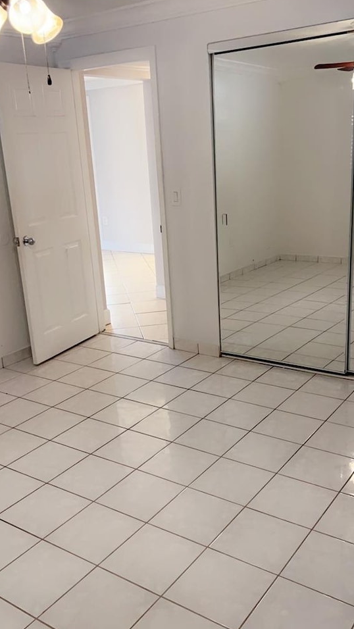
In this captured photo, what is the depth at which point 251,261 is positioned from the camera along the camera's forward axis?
4.05 m

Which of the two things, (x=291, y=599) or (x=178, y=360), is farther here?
(x=178, y=360)

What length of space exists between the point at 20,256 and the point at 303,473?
243cm

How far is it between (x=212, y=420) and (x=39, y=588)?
1.40 metres

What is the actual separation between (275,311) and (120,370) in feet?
4.01

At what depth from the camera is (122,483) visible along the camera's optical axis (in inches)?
104

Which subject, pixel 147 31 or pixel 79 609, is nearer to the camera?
pixel 79 609

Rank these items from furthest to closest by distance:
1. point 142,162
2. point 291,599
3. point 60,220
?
point 142,162 > point 60,220 > point 291,599

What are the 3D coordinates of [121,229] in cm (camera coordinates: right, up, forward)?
(-86, 131, 868)

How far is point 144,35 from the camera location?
3.86 meters

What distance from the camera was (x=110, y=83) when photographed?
789 cm

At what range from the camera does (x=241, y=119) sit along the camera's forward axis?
380 cm

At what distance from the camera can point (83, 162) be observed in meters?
4.48

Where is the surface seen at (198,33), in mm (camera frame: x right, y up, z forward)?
(138, 1813, 3640)

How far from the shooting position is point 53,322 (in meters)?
4.28

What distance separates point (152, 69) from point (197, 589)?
10.8ft

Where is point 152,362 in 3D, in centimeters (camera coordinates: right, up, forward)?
(-18, -35, 413)

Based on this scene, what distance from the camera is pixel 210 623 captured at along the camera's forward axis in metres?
1.84

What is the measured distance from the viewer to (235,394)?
352 centimetres

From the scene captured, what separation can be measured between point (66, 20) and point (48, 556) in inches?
140

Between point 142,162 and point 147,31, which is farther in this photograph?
point 142,162

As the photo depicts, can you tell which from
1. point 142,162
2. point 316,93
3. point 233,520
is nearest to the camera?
point 233,520

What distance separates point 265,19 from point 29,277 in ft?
7.45
